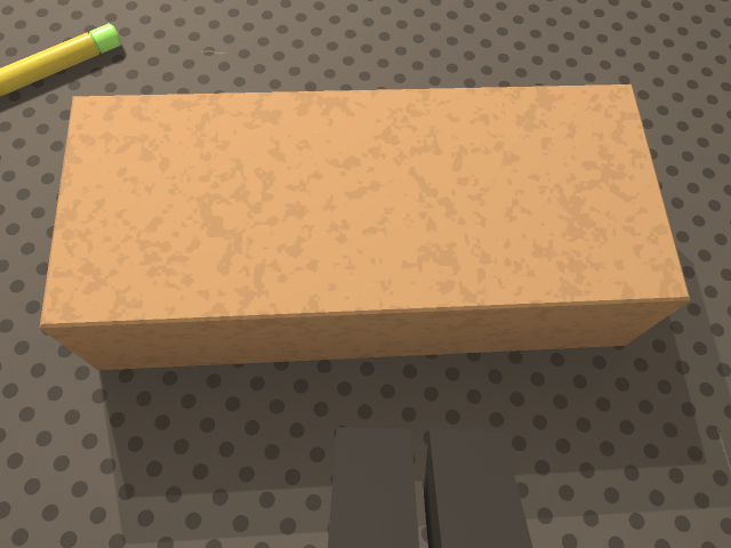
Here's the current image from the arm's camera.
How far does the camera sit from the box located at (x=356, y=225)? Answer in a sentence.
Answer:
The camera is 17.6 cm from the box located at (x=356, y=225).
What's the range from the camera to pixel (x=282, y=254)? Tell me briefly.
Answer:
Looks like 17.2 cm.
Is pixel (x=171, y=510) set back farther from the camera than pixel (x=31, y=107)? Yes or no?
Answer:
No
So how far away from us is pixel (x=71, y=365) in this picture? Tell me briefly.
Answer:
20.3 cm.
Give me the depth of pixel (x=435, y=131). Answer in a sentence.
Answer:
That's 18.9 cm.
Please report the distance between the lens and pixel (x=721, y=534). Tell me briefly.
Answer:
Roughly 19.1 cm from the viewpoint.
